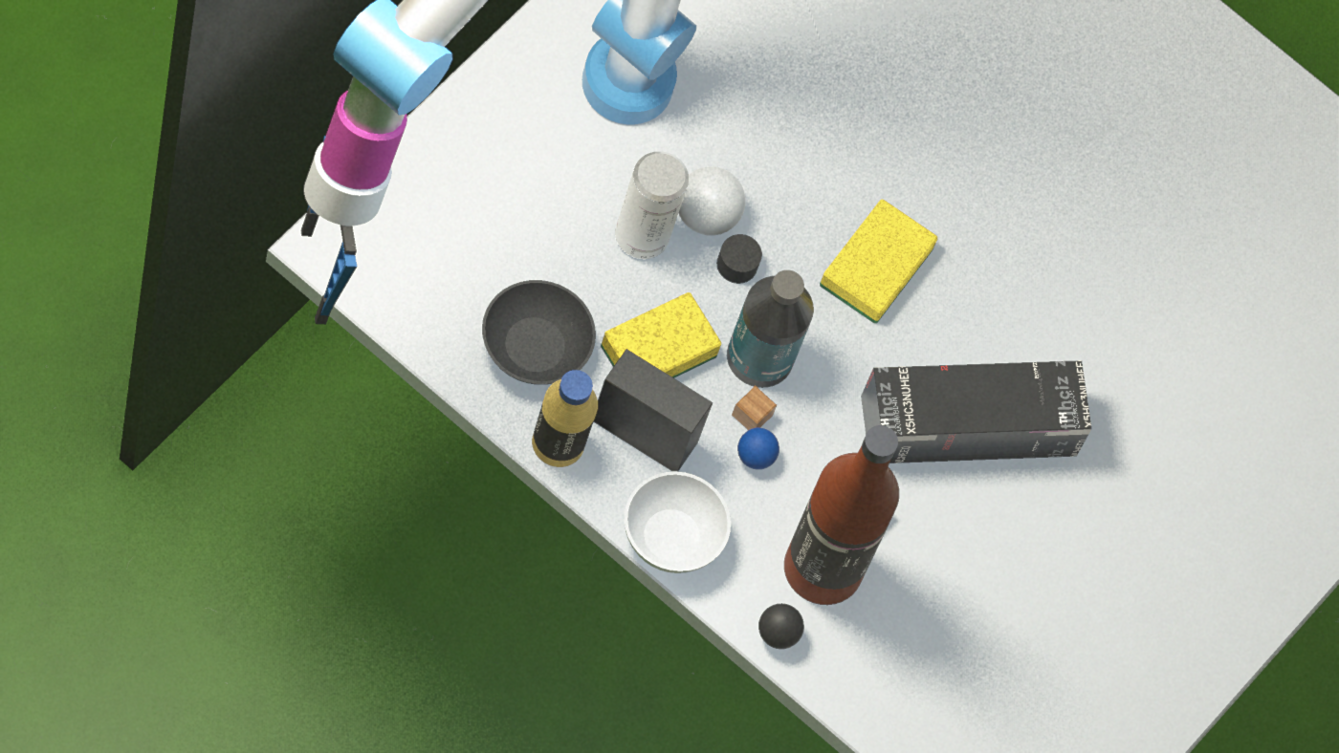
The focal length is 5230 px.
the ball located at column 713, row 201 further than 2 m from cam yes
the sponge located at column 666, row 337 further than 9.1 m from cam no
the bottle located at column 845, row 521 further than 2 m from cam yes
the spot at column 530, row 72 further than 3 m from cam yes
the spot at column 1075, row 274 further than 4 m from cam yes
the spot at column 408, row 122 further than 10 m from cam no
distance from camera to the spot at column 530, row 272? approx. 5.00 m
